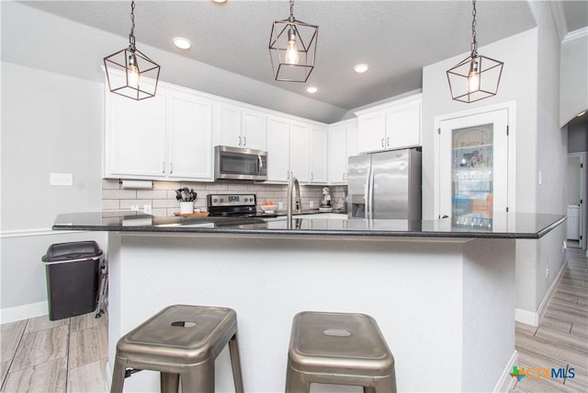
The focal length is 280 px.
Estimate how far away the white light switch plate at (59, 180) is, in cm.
289.8
